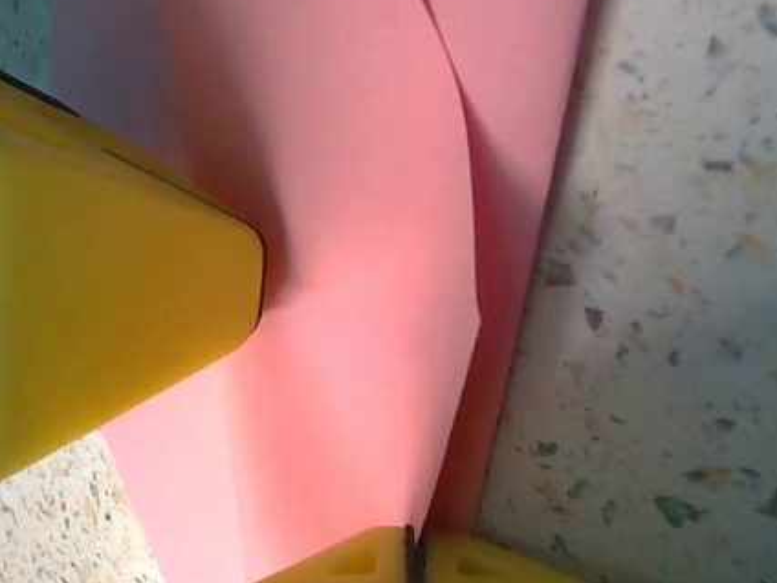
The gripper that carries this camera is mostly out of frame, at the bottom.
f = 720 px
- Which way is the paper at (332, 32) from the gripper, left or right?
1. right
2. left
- 2. left
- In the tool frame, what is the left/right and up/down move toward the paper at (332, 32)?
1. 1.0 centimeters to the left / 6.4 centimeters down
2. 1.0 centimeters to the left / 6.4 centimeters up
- 2. 1.0 centimeters to the left / 6.4 centimeters up
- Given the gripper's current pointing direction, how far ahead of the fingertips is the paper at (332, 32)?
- 1.7 centimeters
